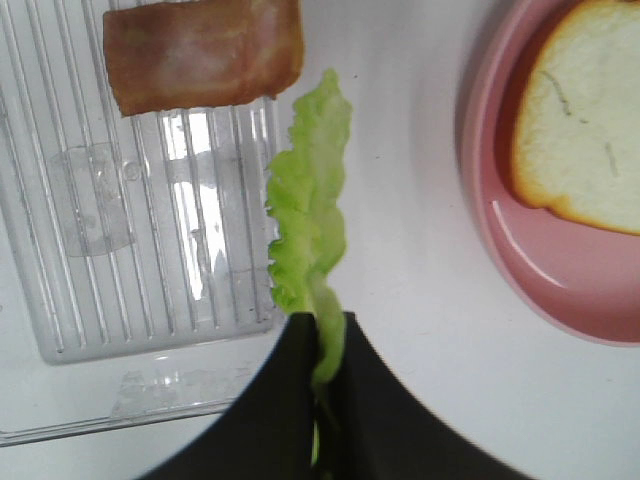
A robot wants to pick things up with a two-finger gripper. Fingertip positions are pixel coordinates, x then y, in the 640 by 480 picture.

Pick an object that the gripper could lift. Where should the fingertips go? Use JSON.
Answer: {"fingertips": [[114, 450], [169, 344]]}

